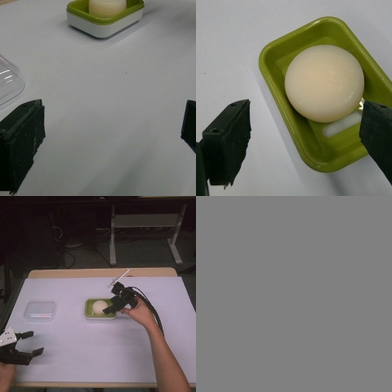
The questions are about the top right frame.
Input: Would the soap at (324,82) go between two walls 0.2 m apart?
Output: Yep.
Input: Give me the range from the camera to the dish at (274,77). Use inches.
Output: 6.8 in from the camera.
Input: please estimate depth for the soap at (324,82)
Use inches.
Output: Looks like 5.7 in.
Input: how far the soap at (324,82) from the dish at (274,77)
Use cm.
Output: About 5.1 cm apart.
